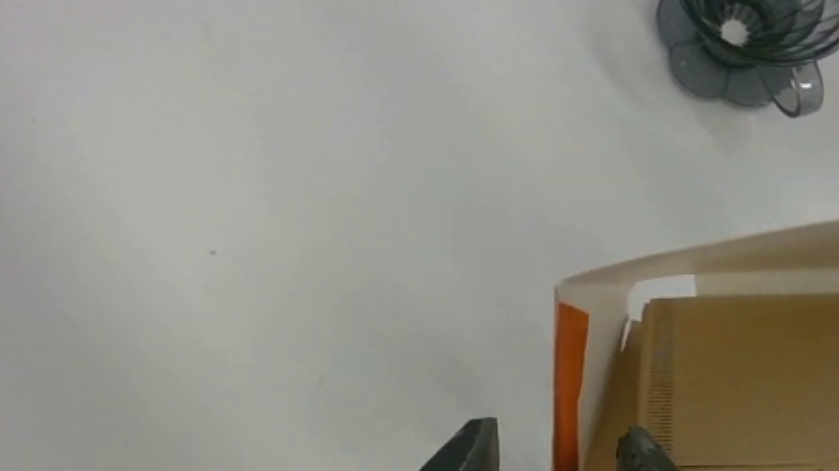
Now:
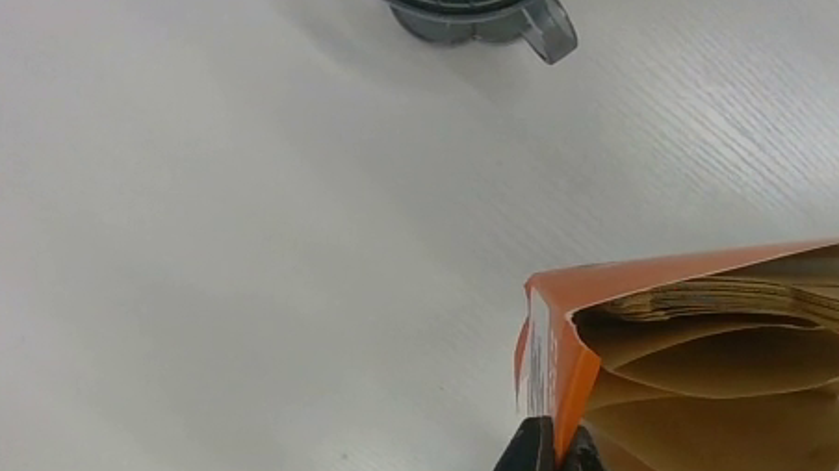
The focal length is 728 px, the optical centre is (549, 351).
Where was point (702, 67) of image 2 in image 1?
out of view
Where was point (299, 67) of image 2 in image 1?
[585, 82]
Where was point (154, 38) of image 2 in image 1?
[488, 32]
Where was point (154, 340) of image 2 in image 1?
[399, 247]
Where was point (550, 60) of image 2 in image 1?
[794, 114]
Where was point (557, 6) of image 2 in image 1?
[817, 76]
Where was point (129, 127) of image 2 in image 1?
[445, 86]
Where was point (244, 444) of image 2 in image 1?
[436, 353]
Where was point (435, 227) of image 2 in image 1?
[647, 227]
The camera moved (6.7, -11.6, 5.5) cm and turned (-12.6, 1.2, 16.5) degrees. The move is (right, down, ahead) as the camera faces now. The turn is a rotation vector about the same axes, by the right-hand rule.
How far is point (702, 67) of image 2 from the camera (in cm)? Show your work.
In image 1: out of view, so can't triangulate
Estimated depth ≈ 34.0 cm
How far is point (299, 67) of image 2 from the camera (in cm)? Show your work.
In image 1: (585, 82)
Lens distortion: small
Corrected for the turn = (585, 82) rotated by (12.6, -1.2, -16.5) degrees = (461, -114)
Parallax in y = -114 − 67 = -181 px
Pixels from centre = -114 − 351 = -465 px
Depth = (focal length × move down − pixels from centre × move ahead) / parallax = (728 × (-11.6) − (-465) × 5.5) / (-181) = (-8444.8 − (-2557.5)) / (-181) = -5887.3 / (-181) = 32.5 cm
